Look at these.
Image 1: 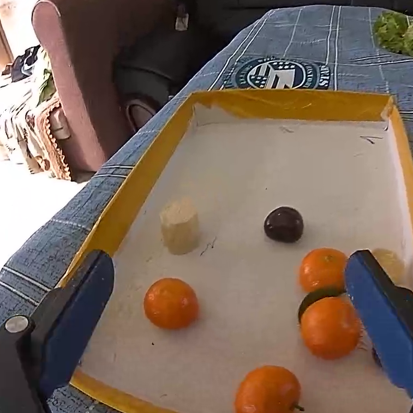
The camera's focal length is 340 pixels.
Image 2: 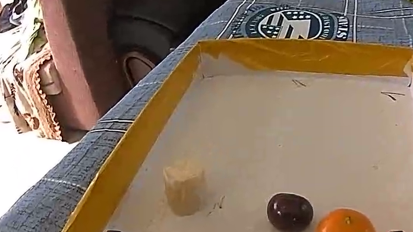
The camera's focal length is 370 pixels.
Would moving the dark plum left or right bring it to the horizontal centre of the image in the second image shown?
left

